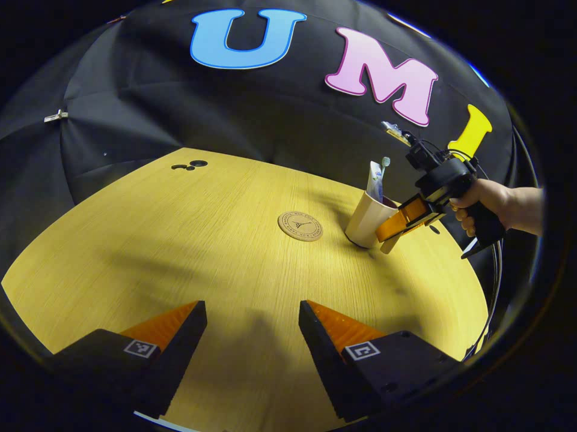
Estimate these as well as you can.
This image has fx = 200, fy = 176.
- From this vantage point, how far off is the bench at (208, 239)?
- Around 10.9 in.
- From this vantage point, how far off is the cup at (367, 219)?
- Around 13.3 in.
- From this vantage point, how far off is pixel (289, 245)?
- Around 12.5 in.
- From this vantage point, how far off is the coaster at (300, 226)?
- Around 14.6 in.
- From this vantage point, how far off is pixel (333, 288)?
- Around 10.3 in.
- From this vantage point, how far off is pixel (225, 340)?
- Around 6.2 in.
